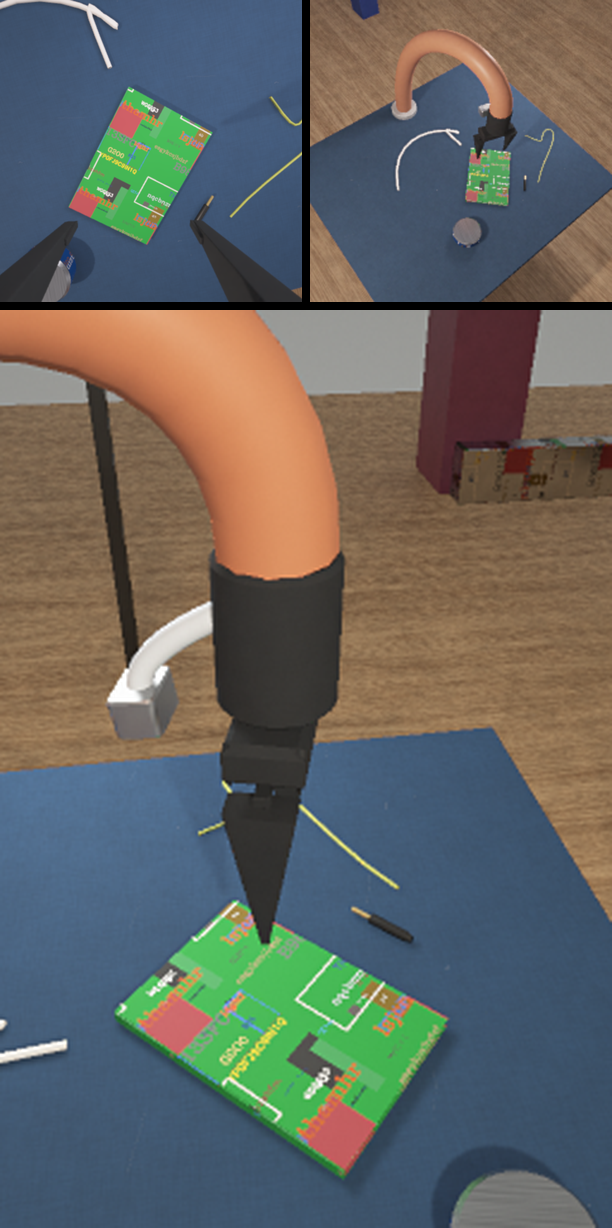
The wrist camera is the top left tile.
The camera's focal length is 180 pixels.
Input: If I'm looking through this camera, how far away is the plug near (x=203, y=209)? Roughly is fine.
Output: 28 centimetres
Input: What depth would a depth sensor at the camera report for the book near (x=139, y=166)? Roughly is fine.
Output: 26 centimetres
Input: What is the distance between the camera and the spot at pixel (x=297, y=12)? Roughly is fine.
Output: 26 centimetres
Input: From where this photo was taken, how far away is the spot at pixel (x=36, y=129)? Roughly is fine.
Output: 24 centimetres
Input: Which of the two, the spot at pixel (x=60, y=182) or the spot at pixel (x=196, y=301), is further from the camera?
Output: the spot at pixel (x=196, y=301)
Input: Camera-to-spot at pixel (x=139, y=150) range? Roughly is fine.
Output: 25 centimetres
Input: From where this photo was taken, how far away is the spot at pixel (x=118, y=23)? Roughly is fine.
Output: 24 centimetres
Input: Estimate how far from the lens the spot at pixel (x=102, y=238) is. Roughly is fine.
Output: 28 centimetres
